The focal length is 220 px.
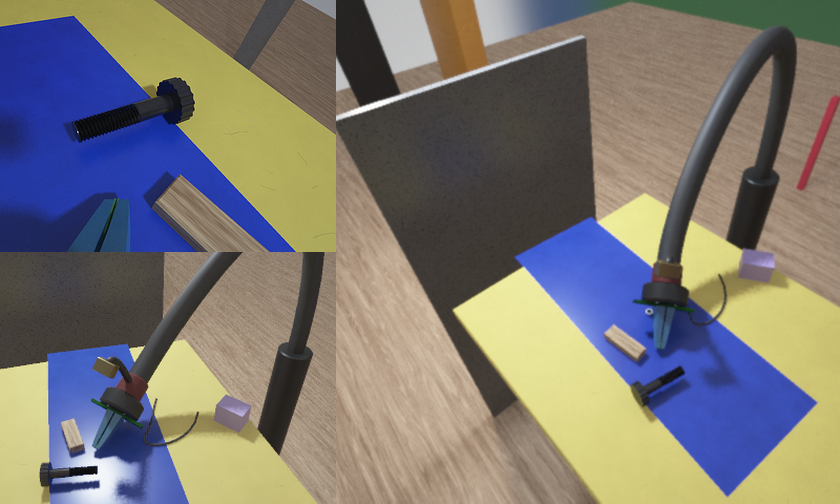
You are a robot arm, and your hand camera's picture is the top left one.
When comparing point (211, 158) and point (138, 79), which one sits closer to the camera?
point (211, 158)

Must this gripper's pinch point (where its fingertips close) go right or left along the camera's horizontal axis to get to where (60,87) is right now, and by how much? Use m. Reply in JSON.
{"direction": "left", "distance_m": 0.063}

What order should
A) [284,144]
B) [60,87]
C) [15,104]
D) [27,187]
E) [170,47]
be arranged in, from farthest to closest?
[170,47]
[284,144]
[60,87]
[15,104]
[27,187]

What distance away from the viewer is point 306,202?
0.591 ft

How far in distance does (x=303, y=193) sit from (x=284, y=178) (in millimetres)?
18

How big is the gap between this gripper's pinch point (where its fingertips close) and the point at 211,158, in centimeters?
8.7

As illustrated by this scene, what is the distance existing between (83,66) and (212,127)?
0.451 feet

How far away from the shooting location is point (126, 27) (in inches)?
10.68

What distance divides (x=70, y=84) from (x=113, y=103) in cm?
4.3

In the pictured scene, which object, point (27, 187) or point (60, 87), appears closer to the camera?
point (27, 187)

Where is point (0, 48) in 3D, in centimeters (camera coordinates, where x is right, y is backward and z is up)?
(-15.5, -20.1, 7.2)

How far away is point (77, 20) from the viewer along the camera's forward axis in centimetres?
25.4

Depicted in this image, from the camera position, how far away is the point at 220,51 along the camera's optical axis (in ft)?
0.95

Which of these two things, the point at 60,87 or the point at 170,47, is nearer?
the point at 60,87

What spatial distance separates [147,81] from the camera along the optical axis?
0.22 metres

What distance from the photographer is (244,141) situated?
0.669 ft

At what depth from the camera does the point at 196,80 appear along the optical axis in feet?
0.79

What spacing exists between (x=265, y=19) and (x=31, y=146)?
1.66m

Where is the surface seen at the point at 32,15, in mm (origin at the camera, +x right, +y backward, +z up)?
(-150, -240, 122)

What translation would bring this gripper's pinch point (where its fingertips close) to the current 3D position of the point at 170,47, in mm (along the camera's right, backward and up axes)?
(34, -135, 147)

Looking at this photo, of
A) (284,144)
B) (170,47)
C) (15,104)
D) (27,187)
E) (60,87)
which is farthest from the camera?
(170,47)

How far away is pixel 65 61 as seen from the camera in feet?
0.69

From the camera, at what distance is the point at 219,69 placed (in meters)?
0.26

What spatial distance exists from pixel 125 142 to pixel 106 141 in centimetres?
1.5

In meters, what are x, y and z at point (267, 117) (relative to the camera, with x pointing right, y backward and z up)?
(0.107, -0.233, 0.009)

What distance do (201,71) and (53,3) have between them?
0.20 meters
